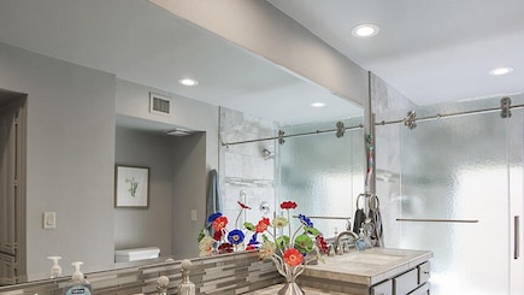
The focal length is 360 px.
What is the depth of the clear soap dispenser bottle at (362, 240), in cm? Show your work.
Opposite edges: (359, 228), (365, 249)
Physical size ≈ 17.1 cm
Size in pixels = √((365 − 359)² + (249 − 228)²) = 22 px
Distance from the camera = focal length × physical size ÷ size in pixels = 360 × 17.1 ÷ 22 = 279.8 cm
